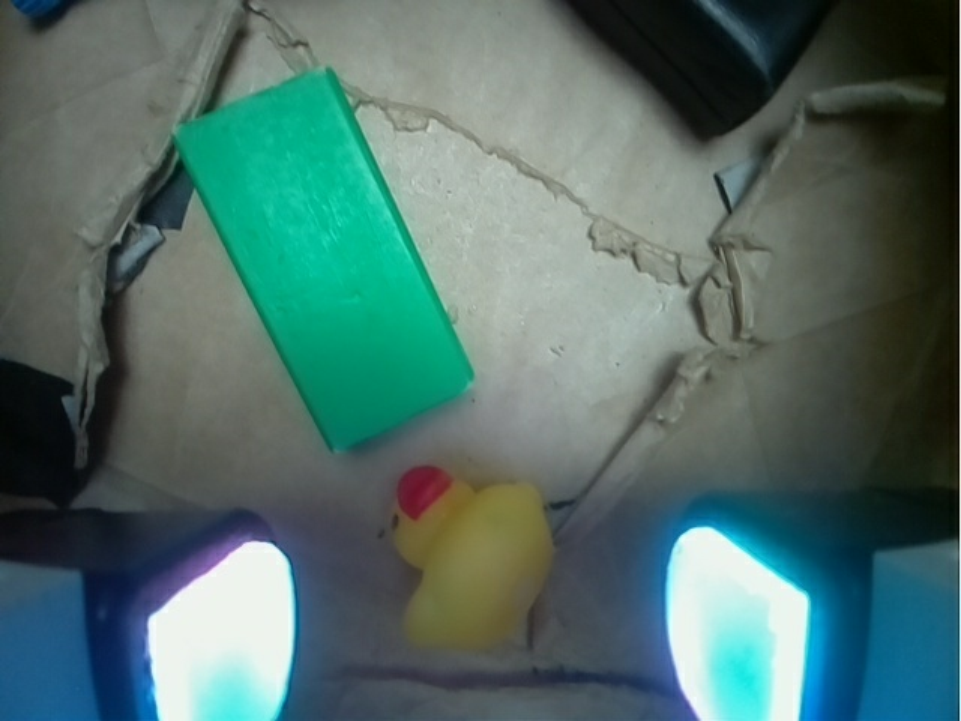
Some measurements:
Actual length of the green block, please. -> 6.1 cm.
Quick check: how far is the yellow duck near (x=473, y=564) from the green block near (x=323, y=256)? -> 5.7 cm.
